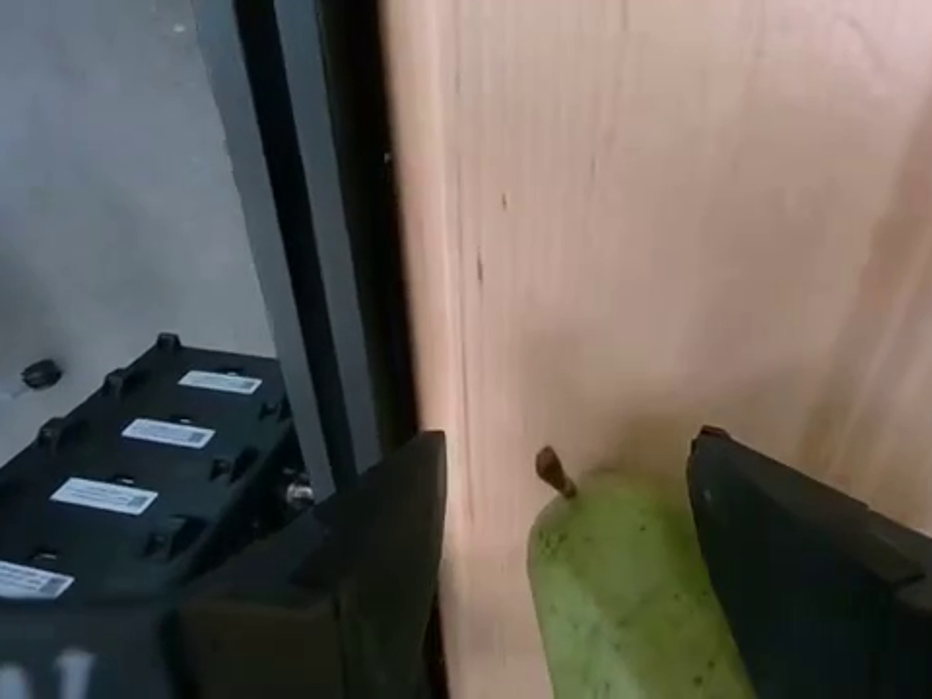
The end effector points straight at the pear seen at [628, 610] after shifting 7 millimetres to the right and 19 millimetres down.
